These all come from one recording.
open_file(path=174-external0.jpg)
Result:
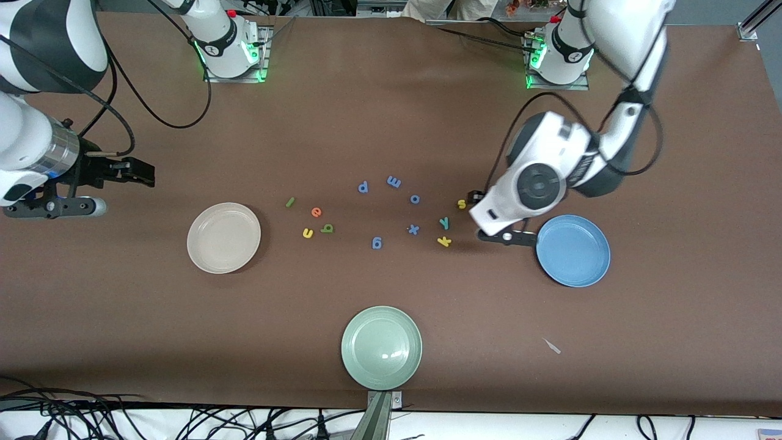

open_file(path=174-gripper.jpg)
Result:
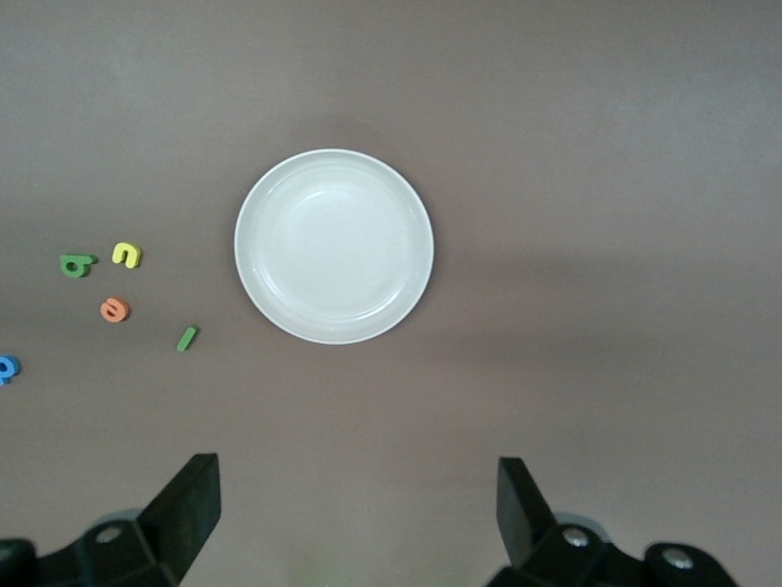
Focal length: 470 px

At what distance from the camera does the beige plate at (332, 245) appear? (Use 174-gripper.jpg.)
Somewhere near 0.494 metres.
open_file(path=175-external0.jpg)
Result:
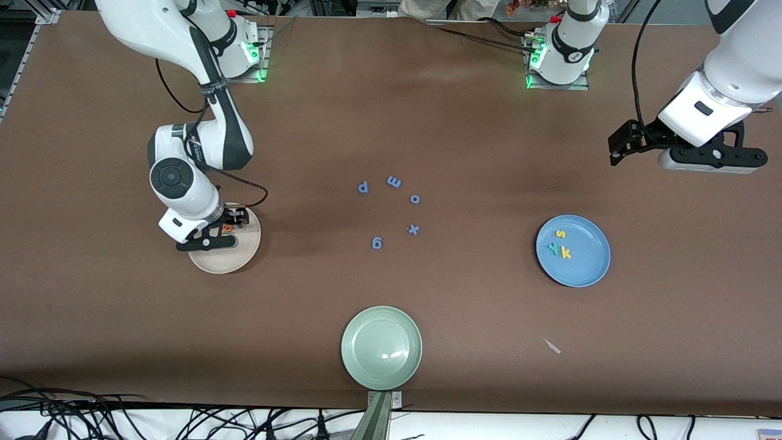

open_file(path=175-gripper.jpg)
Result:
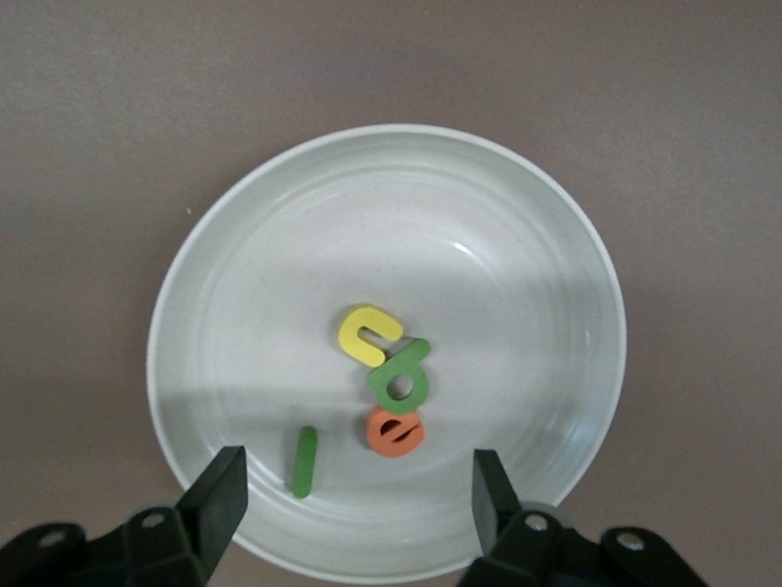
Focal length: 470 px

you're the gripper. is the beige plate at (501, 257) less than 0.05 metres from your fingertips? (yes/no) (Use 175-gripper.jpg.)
no
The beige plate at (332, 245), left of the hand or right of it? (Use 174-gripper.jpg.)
Left, judging by the image.
